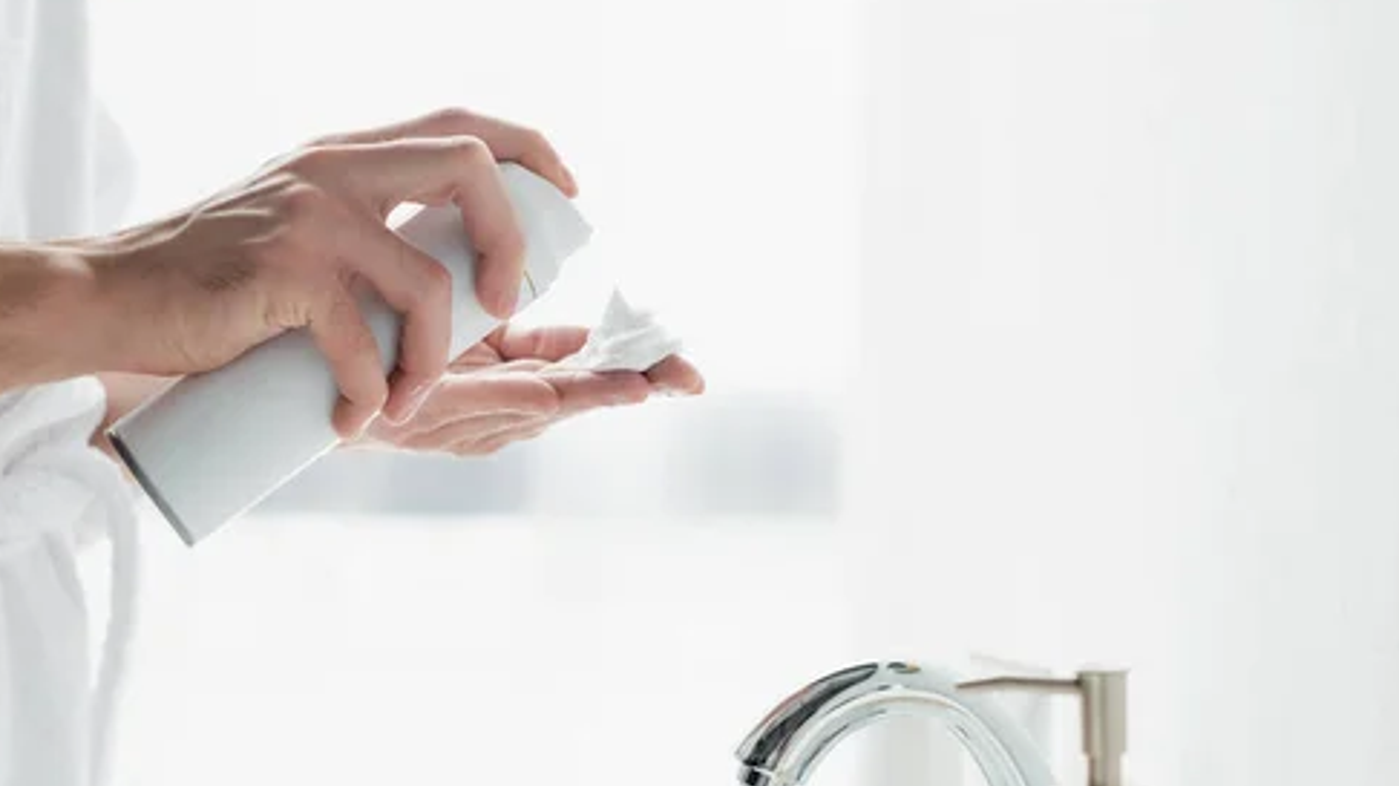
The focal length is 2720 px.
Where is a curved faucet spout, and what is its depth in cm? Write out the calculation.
Location: (905, 698)
Edge pixels: (772, 709), (1049, 781)
Size in pixels = √((1049 - 772)² + (781 - 709)²) = 286 px
Physical size ≈ 10.6 cm
Distance = focal length · physical size / size in pixels = 2720 · 10.6 / 286 = 100.8 cm
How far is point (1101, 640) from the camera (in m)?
1.20
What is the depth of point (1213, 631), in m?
1.07
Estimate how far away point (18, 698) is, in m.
1.21
